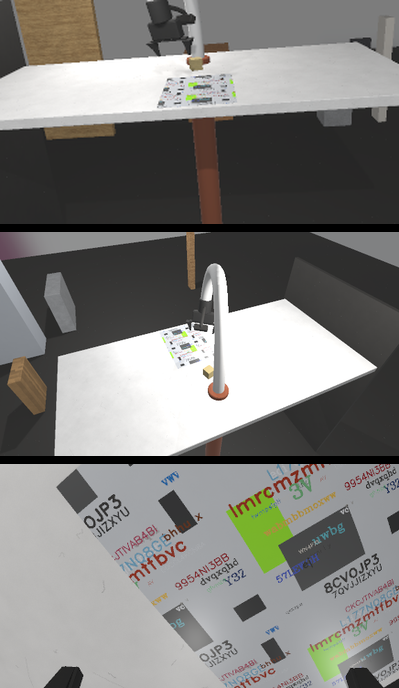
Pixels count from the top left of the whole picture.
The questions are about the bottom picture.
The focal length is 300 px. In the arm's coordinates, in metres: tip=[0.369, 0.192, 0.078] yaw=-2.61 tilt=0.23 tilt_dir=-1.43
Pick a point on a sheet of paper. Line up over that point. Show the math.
Sheet of paper: pixel (273, 538)
Going straight down, the gripper lands at: (201, 573)
Gap right in the image ≈ 0.046 m
Gap up in the image ≈ 0.023 m
Image right, in the arm's axes = (cos(yaw), sin(yaw)) = (cos(-2.61), sin(-2.61)) = (-0.862, -0.507)
Image up, in the arm's axes = (-sin(yaw), cos(yaw)) = (0.507, -0.862)
Move = gap right × image right + gap up × image up = 0.046 × (-0.862, -0.507) + 0.023 × (0.507, -0.862) = (-0.028, -0.043) m
Goal = tip + move = (0.369, 0.192) + (-0.028, -0.043) = (0.341, 0.149) m
Distance to move = √((-0.028)² + (-0.043)²) = 0.051 m
Already lined up (within 0.02 m)? 0.051 ≥ 0.02, so no
